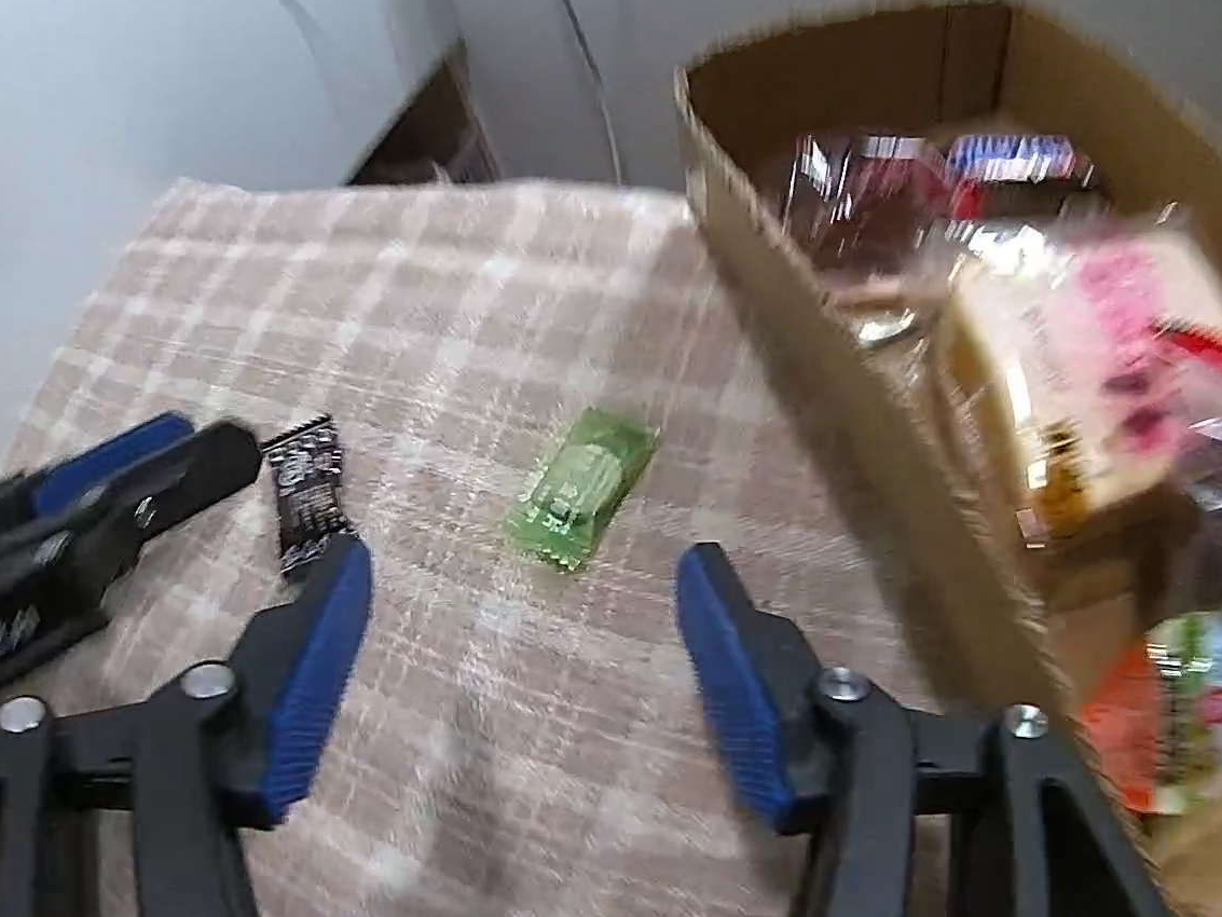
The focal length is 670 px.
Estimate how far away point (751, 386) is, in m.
0.186
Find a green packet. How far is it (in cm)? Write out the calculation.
Location: (582, 483)
Edge pixels: (536, 557), (628, 415)
Size in the image = √((628 − 536)² + (557 − 415)²) = 169 px
Actual size ≈ 4.8 cm
Distance from the camera = focal length × actual size / size in the image = 670 × 4.8 / 169 = 19.0 cm
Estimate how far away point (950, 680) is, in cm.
12.5
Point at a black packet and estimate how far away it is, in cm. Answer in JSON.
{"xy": [309, 489], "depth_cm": 20.1}
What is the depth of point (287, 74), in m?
0.450
